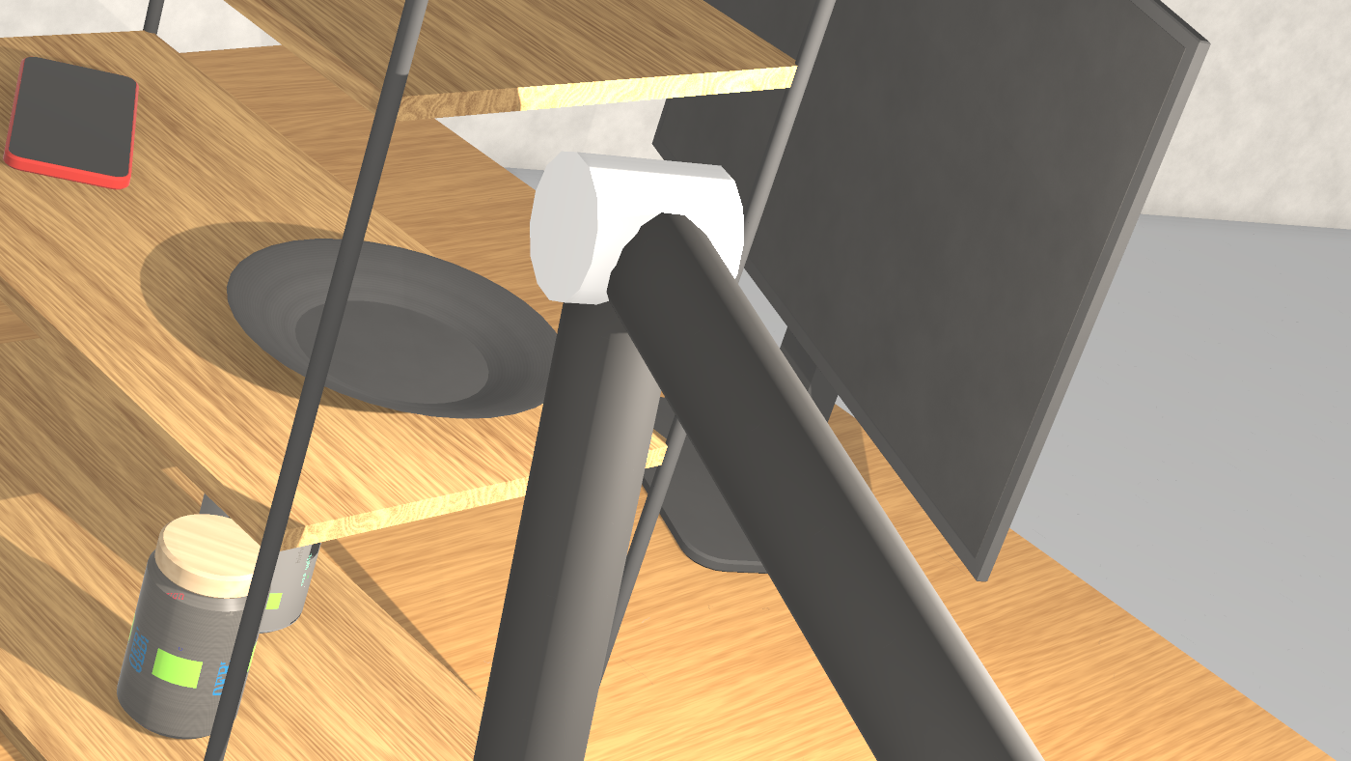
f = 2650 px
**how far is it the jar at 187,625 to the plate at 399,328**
~0.20 meters

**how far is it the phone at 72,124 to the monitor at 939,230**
~0.55 meters

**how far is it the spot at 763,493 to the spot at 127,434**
~0.82 meters

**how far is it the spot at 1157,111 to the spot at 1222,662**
~2.44 meters

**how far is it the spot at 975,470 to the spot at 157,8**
~0.60 meters

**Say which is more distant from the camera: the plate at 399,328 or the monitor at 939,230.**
The monitor

